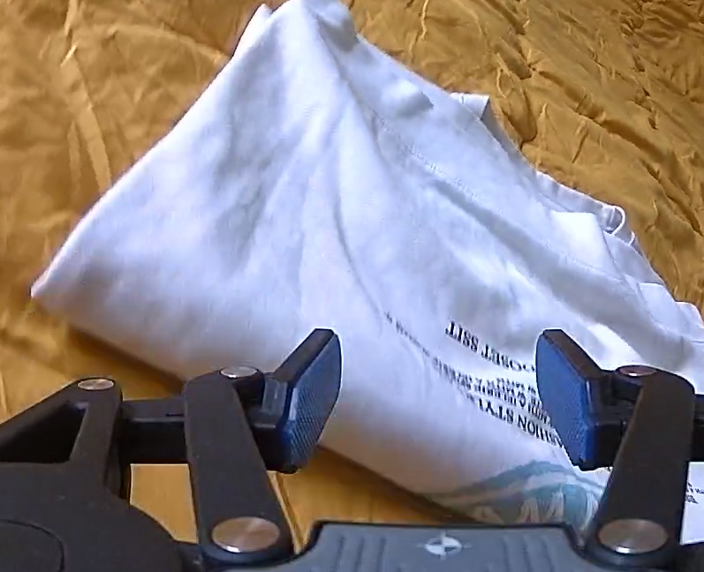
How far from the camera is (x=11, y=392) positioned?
0.18m

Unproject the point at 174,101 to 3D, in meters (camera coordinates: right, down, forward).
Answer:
(-0.083, -0.082, 0.289)

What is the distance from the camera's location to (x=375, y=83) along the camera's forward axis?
385 millimetres

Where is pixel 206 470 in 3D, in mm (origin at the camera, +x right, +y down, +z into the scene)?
(-18, 23, 79)

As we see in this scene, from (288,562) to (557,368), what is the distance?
0.254ft

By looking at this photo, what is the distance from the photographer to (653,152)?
73.4 centimetres

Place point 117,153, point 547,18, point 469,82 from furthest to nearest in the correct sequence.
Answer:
point 547,18 > point 469,82 > point 117,153

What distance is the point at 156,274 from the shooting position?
0.651 ft

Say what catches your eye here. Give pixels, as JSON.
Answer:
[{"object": "white T-shirt", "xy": [350, 206]}]

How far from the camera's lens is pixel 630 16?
126.2cm

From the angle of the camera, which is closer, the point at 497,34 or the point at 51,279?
the point at 51,279

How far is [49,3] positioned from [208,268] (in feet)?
0.52

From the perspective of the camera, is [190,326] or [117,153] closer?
[190,326]

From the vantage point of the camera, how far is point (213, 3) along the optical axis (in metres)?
0.34

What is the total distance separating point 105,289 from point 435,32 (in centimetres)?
39.1

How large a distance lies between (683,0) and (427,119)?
4.518 feet

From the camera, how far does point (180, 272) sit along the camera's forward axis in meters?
0.20

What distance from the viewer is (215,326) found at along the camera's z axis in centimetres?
20.5
